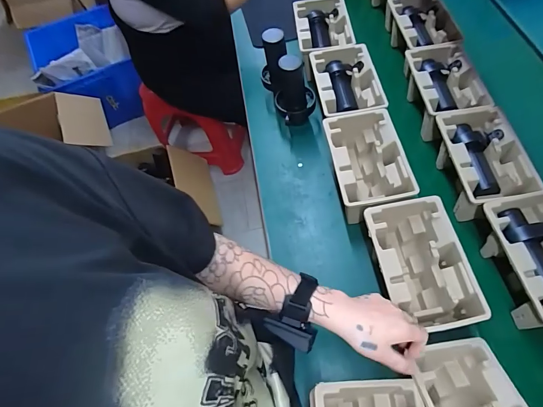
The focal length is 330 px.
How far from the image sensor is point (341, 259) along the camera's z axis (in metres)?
0.663

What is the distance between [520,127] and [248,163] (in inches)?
49.51

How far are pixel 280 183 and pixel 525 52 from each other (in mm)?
1154

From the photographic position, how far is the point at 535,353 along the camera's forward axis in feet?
1.808

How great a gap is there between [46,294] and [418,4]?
1.090m

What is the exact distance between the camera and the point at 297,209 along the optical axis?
739 mm

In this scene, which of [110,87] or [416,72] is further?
[110,87]

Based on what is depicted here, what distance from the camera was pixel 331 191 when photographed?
0.743 metres

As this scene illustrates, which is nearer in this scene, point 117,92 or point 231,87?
point 231,87

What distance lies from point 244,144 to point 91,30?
4.127 ft

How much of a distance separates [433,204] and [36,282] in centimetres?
57.5

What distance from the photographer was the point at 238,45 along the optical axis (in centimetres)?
105.6

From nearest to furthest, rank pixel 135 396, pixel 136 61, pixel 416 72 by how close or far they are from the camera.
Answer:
pixel 135 396, pixel 416 72, pixel 136 61

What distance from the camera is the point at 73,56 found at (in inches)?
69.72

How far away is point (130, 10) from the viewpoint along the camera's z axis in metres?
1.092

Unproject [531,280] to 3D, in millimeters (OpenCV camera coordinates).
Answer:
(425, 125, 493)

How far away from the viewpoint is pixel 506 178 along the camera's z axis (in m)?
0.600

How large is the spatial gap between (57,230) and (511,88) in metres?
1.604

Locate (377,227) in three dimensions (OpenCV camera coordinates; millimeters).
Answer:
(194, 43, 577)

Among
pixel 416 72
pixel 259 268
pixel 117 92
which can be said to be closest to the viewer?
pixel 259 268

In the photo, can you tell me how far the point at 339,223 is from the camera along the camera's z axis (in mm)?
706

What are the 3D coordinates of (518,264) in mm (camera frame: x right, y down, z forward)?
(416, 101, 510)

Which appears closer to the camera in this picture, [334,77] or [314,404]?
[314,404]
